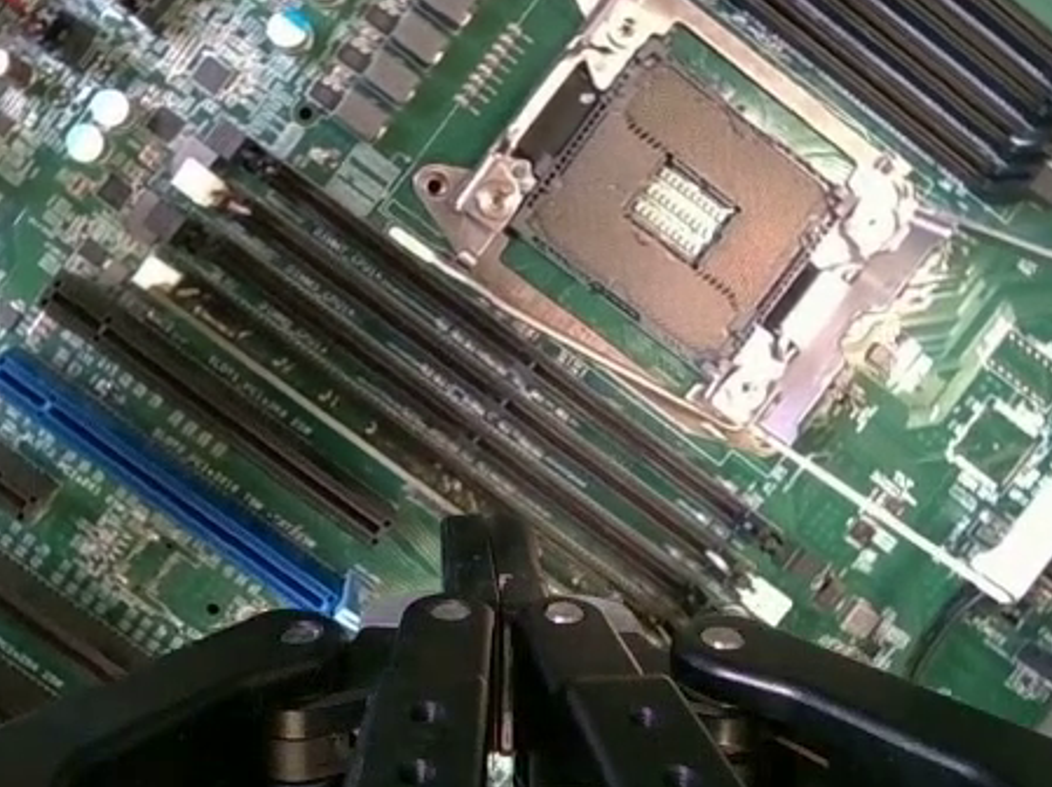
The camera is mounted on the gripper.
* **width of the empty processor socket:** 0.06 metres
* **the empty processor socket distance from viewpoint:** 0.21 metres
